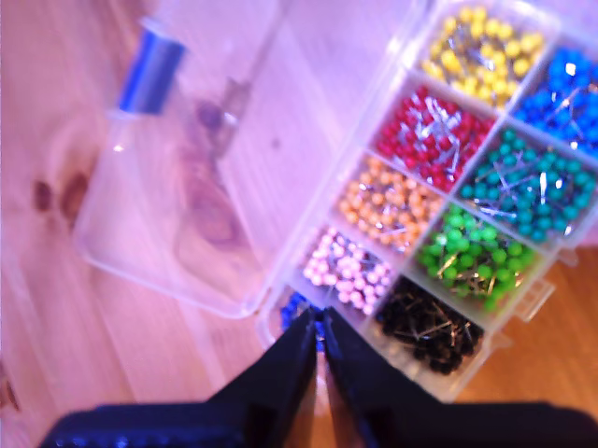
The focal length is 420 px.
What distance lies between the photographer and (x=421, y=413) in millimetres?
56

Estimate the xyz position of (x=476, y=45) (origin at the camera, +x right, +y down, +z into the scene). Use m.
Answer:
(0.048, -0.052, 0.120)

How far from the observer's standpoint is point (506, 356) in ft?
0.431

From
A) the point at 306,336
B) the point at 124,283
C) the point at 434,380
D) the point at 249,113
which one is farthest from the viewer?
the point at 124,283

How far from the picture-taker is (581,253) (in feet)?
0.398

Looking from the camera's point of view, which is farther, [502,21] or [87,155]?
[87,155]

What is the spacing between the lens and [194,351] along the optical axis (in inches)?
7.21

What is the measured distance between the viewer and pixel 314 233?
0.148 meters

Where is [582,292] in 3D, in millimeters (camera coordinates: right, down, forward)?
(79, 18, 121)

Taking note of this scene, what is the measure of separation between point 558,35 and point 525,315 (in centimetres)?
7.5

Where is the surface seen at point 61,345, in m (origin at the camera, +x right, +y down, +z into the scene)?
(-0.126, 0.060, 0.219)

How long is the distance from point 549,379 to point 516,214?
5.2 centimetres

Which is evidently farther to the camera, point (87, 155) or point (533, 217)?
point (87, 155)

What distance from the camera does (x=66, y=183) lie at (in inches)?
8.18

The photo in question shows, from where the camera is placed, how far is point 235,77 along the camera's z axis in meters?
0.163

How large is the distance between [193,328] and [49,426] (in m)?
0.121

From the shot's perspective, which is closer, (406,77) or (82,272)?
(406,77)

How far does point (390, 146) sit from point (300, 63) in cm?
4.7

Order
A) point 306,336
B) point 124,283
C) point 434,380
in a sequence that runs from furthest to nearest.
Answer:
point 124,283
point 434,380
point 306,336

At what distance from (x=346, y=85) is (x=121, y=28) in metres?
0.109

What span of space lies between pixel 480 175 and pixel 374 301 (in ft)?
0.169

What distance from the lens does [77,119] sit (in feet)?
0.660

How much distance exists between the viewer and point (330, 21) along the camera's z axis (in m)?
0.146
